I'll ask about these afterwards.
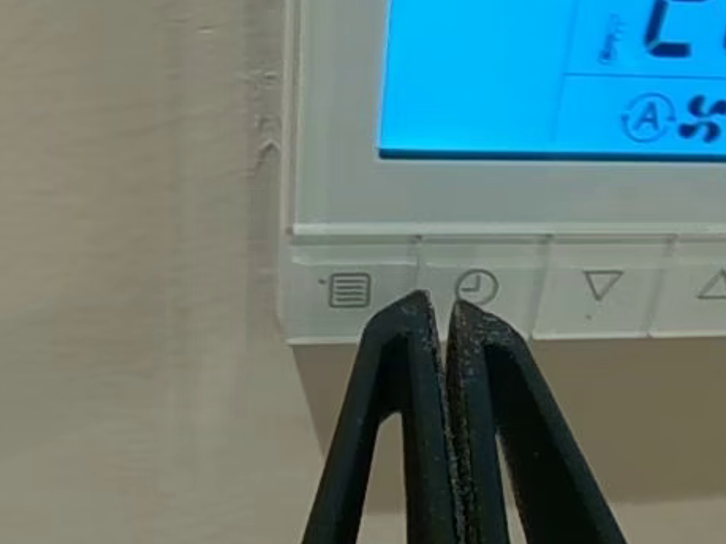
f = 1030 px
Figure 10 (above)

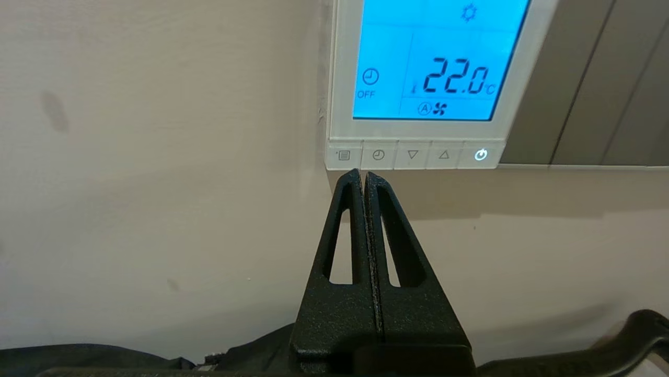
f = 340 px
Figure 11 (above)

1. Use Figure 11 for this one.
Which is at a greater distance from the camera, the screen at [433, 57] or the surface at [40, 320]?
surface at [40, 320]
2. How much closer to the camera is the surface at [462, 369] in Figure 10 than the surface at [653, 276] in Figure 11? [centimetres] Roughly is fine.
16
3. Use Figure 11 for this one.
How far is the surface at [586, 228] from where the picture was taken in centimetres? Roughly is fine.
23
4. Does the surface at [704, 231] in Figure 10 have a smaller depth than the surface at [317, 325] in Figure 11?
No.
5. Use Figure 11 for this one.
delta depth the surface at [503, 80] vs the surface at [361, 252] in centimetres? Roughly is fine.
5
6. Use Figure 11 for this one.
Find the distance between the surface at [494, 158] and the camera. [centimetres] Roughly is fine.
17
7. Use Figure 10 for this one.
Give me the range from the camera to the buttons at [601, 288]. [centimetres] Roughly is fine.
13
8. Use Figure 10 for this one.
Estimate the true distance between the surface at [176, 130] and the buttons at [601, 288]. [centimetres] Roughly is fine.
6
